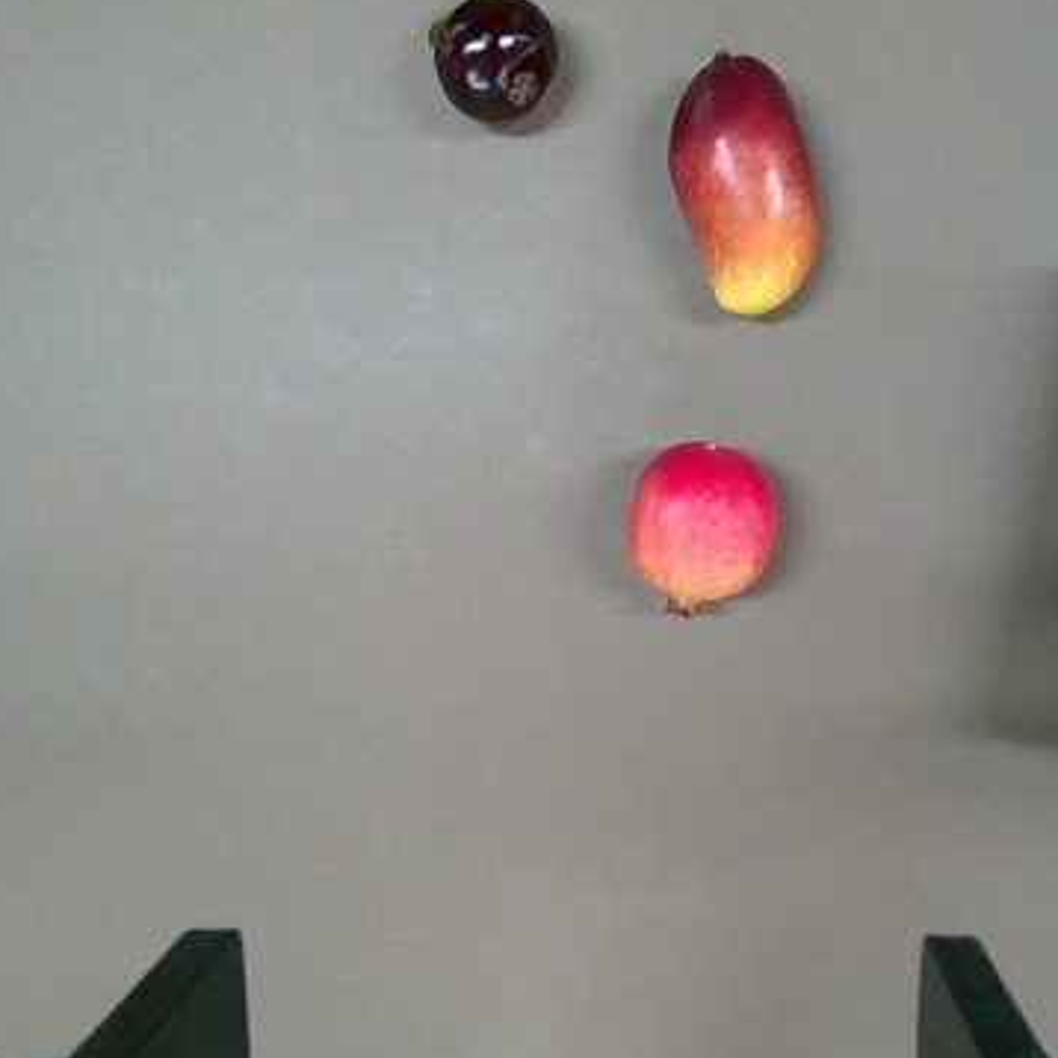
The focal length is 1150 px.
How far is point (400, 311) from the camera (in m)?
0.609
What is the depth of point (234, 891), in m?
0.656
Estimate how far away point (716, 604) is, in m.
0.618
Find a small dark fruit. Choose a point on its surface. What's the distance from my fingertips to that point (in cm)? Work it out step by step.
Where the fingertips would meet: at (581, 995), depth ≈ 16.4 cm
Small dark fruit: at (497, 48), depth ≈ 54.5 cm
Ahead = object depth - fingertip depth = 54.5 - 16.4 = 38.1 cm
Right of the fingertips ≈ -6.4 cm
Down from the fingertips ≈ -30.8 cm
Straight-line distance = √(ahead² + right² + down²) = √(38.1² + (-6.4)² + (-30.8)²) = 49.4 cm
